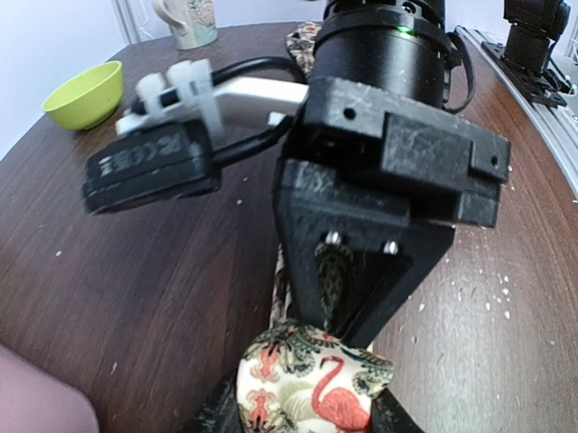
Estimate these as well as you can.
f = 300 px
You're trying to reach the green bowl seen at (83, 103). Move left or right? left
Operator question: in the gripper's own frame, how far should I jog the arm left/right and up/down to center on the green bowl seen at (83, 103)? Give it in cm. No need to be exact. 23 to the left; 10 up
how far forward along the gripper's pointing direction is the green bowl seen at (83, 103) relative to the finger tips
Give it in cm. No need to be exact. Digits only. 22
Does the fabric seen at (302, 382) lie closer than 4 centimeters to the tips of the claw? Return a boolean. True
